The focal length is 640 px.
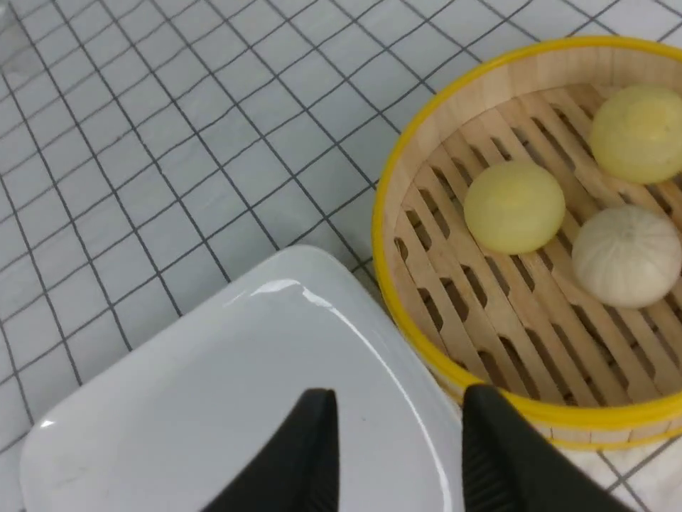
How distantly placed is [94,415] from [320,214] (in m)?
0.194

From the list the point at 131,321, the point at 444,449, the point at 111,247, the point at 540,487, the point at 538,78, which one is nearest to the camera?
the point at 540,487

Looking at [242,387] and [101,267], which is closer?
[242,387]

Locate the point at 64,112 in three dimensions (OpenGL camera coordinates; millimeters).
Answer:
(-240, 124, -570)

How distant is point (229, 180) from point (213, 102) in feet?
0.275

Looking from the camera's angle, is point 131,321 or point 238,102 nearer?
point 131,321

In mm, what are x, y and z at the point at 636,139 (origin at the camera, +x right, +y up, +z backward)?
(156, 62, -340)

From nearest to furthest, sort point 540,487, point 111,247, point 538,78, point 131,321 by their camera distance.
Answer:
point 540,487 < point 538,78 < point 131,321 < point 111,247

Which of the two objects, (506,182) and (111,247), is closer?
(506,182)

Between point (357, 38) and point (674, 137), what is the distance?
0.862ft

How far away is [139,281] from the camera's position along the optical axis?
18.18 inches

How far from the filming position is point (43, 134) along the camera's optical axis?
1.852ft

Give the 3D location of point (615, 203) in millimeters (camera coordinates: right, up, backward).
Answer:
(153, 29, -358)

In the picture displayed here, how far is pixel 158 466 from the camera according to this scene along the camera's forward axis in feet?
1.259

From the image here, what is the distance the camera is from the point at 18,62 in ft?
2.038

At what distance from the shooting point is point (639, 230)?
1.028 ft

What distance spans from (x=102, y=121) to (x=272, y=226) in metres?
0.204

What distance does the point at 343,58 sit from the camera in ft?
1.664

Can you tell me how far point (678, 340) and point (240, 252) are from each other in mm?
275

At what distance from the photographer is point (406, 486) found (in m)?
0.336

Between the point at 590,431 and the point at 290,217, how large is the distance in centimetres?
24.5

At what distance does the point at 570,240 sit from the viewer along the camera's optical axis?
0.356 m

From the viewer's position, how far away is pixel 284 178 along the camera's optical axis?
1.537ft
